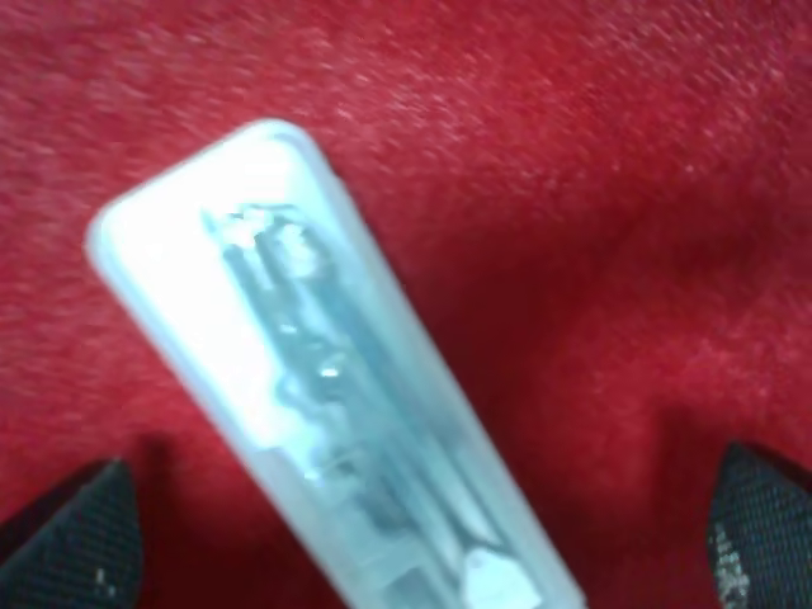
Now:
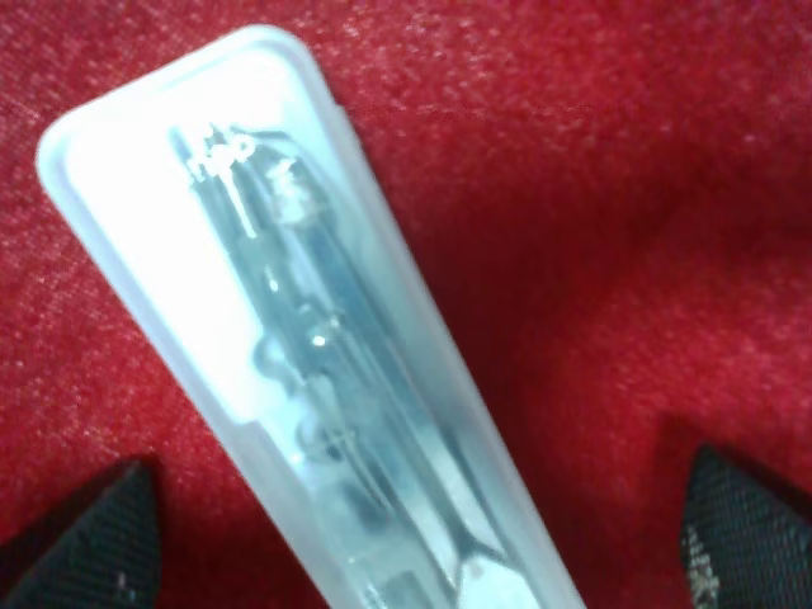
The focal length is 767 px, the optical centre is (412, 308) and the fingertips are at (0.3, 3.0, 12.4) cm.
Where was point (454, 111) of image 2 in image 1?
[434, 170]
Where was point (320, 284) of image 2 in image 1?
[328, 325]
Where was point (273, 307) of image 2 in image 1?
[289, 346]
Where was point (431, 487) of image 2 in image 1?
[434, 493]
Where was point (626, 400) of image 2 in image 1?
[601, 402]
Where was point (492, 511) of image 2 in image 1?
[490, 511]
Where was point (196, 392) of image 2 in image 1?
[220, 418]
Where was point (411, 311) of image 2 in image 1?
[407, 340]
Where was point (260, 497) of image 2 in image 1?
[284, 511]
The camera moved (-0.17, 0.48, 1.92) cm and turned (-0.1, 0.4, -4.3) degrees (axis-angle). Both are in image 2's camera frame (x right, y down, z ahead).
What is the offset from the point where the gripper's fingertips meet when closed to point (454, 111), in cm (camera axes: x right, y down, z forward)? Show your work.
In image 1: (434, 170)
Lens distortion: small
With the camera's turn undone = (434, 170) rotated by (0.1, -0.4, 4.3) degrees = (439, 170)
Parallax in y = 170 − 111 = 59 px
Pixels from centre = 170 − 308 = -138 px
Depth = (focal length × move down − pixels from centre × move ahead) ÷ parallax = (767 × 0.48 − (-138) × 1.92) ÷ 59 = (368.16 − (-264.96)) ÷ 59 = 633.12 ÷ 59 = 10.7 cm
Right of the camera = (x − centre x) × depth ÷ focal length = (454 − 412) × 10.7 ÷ 767 = 0.6 cm
Down from the camera = (y − centre y) × depth ÷ focal length = (111 − 308) × 10.7 ÷ 767 = -2.7 cm
Offset = (right, down, depth) − fingertips = (0.6, -2.7, 10.7) − (0.3, 3.0, 12.4) = (0.3, -5.7, -1.7) cm
Between the fingers? no
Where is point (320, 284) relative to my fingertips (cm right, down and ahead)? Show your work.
In image 1: (328, 325)
Lens distortion: small
With the camera's turn undone = (328, 325) rotated by (0.1, -0.4, 4.3) degrees = (322, 317)
Parallax in y = 317 − 284 = 33 px
Pixels from centre = 317 − 308 = 9 px
Depth = (focal length × move down − pixels from centre × move ahead) ÷ parallax = (767 × 0.48 − 9 × 1.92) ÷ 33 = (368.16 − 17.28) ÷ 33 = 350.88 ÷ 33 = 10.6 cm
Right of the camera = (x − centre x) × depth ÷ focal length = (320 − 412) × 10.6 ÷ 767 = -1.3 cm
Down from the camera = (y − centre y) × depth ÷ focal length = (284 − 308) × 10.6 ÷ 767 = -0.3 cm
Offset = (right, down, depth) − fingertips = (-1.3, -0.3, 10.6) − (0.3, 3.0, 12.4) = (-1.6, -3.3, -1.8) cm
Between the fingers? no
